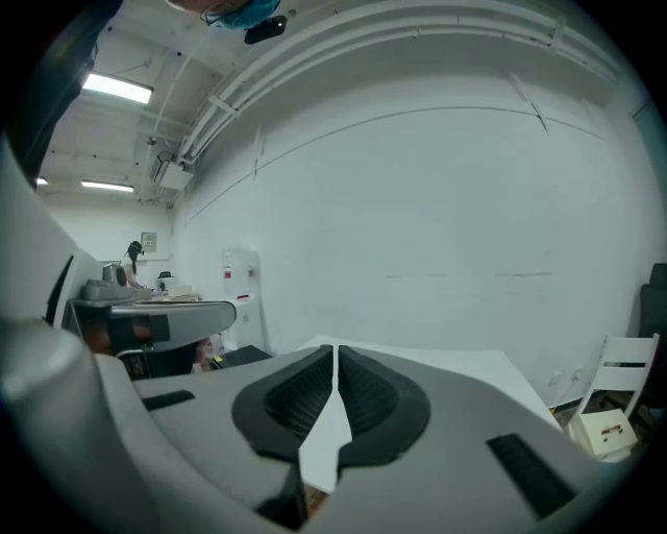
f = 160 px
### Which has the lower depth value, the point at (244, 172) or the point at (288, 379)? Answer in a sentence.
It's the point at (288, 379).

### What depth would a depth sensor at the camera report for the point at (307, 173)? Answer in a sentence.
The depth is 110.3 cm.

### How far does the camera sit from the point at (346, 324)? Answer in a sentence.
I'd say 99.7 cm.

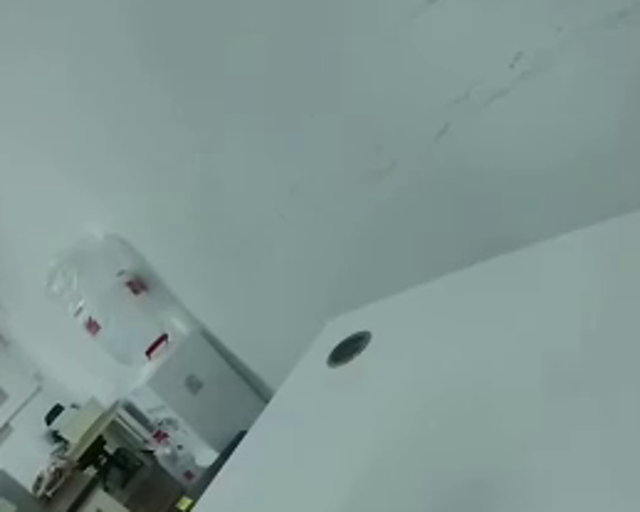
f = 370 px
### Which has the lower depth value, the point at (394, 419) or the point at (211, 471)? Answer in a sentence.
It's the point at (394, 419).

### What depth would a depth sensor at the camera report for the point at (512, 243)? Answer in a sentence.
The depth is 63.0 cm.

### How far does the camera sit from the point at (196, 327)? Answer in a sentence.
I'd say 128.5 cm.

